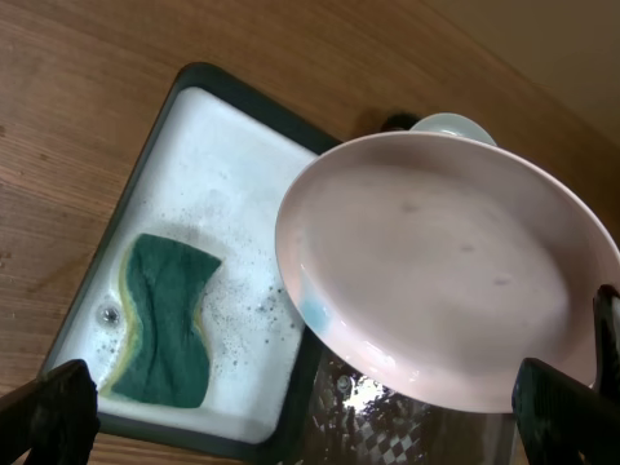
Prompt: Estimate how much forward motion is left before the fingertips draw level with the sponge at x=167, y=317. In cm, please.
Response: The sponge at x=167, y=317 is 16.8cm ahead.

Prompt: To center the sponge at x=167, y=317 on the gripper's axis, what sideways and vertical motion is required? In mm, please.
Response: It's 98mm left and 110mm down.

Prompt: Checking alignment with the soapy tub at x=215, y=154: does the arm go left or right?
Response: Looks like left.

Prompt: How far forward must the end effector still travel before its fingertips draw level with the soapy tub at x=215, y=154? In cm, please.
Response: 27.4cm.

